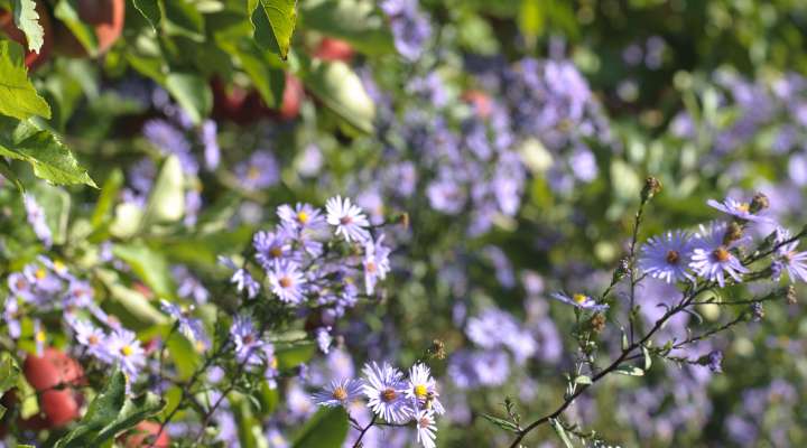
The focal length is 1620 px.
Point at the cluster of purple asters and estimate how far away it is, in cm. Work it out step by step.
Location: (315, 261)
Endpoints: (232, 279), (389, 248)
Span in the image = sqrt((389 - 232)^2 + (279 - 248)^2) = 160 px
Real span: about 8.7 cm
Distance = focal length * real span / span in the image = 1620 * 8.7 / 160 = 88.1 cm
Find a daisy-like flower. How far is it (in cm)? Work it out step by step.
Location: (715, 255)
Endpoints: (702, 225), (724, 285)
Span in the image = sqrt((724 - 702)^2 + (285 - 225)^2) = 64 px
Real span: about 3.1 cm
Distance = focal length * real span / span in the image = 1620 * 3.1 / 64 = 78.5 cm
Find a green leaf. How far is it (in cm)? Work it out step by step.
Location: (342, 93)
Endpoints: (313, 64), (372, 129)
Span in the image = sqrt((372 - 313)^2 + (129 - 64)^2) = 88 px
Real span: about 6.0 cm
Distance = focal length * real span / span in the image = 1620 * 6.0 / 88 = 110.5 cm
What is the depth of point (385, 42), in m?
1.076
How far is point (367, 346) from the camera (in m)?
1.195
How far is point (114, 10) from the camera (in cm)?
97.8
